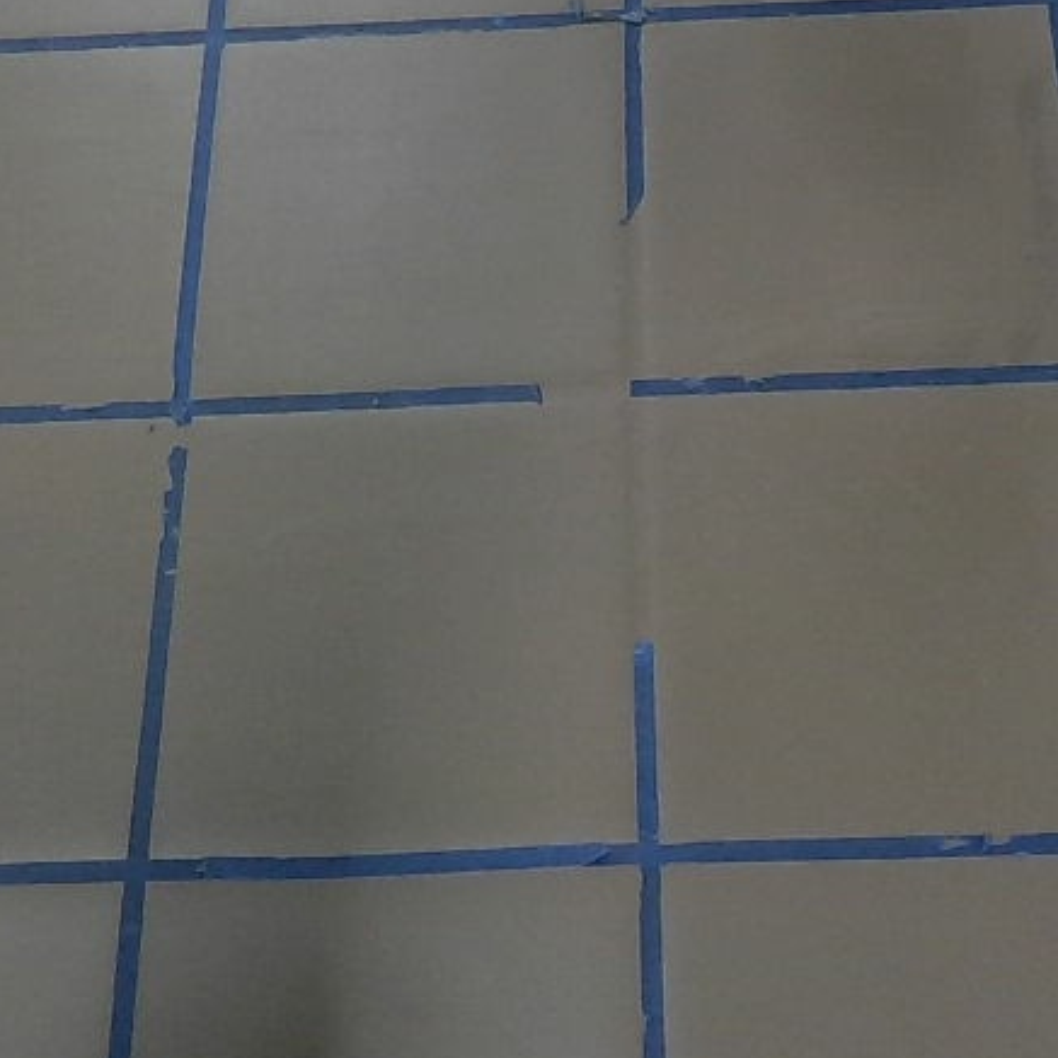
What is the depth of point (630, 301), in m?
0.906
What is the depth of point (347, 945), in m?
0.776
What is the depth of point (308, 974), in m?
0.772
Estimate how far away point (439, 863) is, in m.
0.790
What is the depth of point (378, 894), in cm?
78.3
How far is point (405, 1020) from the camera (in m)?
0.763
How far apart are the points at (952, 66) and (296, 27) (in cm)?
38.0
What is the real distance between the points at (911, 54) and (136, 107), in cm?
44.6
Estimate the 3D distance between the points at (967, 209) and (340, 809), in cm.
45.3
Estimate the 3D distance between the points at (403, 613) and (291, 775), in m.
0.094
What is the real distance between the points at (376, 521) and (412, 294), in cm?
13.0
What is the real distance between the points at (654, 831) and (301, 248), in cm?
37.3
